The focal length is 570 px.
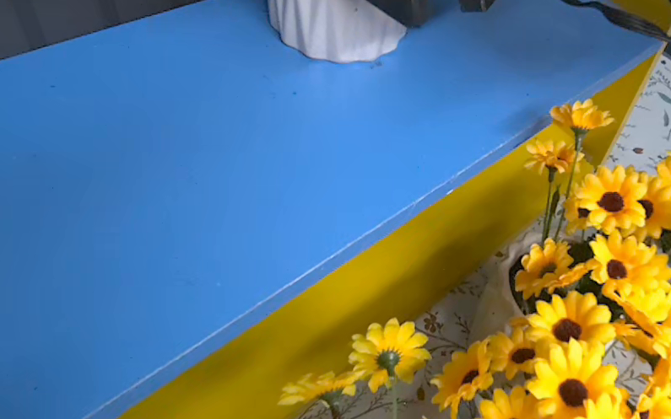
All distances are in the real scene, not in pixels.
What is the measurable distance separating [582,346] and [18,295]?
229mm

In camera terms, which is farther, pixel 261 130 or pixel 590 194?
pixel 261 130

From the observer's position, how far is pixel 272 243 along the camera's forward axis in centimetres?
27.2

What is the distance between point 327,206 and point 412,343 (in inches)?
2.95

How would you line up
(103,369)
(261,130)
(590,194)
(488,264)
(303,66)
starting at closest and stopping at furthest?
(103,369), (590,194), (261,130), (303,66), (488,264)

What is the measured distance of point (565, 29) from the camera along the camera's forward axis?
0.399 meters

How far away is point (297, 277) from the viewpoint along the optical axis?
26.1cm

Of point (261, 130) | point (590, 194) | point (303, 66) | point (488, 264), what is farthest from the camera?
point (488, 264)

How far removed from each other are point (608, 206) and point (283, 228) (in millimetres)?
167

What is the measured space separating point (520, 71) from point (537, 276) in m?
0.138

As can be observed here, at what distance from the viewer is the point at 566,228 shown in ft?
1.023

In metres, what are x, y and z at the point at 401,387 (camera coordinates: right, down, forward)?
(0.047, 0.111, 0.381)

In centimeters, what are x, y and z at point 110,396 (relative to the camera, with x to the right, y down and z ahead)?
(-7.9, 6.4, 22.9)

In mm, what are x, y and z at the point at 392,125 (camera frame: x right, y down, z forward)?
(35, -45, 325)

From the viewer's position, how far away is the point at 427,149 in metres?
0.313

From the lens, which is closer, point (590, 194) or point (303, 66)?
point (590, 194)

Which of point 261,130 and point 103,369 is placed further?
point 261,130

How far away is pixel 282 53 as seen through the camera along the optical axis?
1.180 ft

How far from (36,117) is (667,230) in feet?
1.146

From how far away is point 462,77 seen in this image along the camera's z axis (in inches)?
13.99

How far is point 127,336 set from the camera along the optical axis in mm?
244

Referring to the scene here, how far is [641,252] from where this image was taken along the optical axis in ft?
0.871

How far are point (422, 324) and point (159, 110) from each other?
0.219m
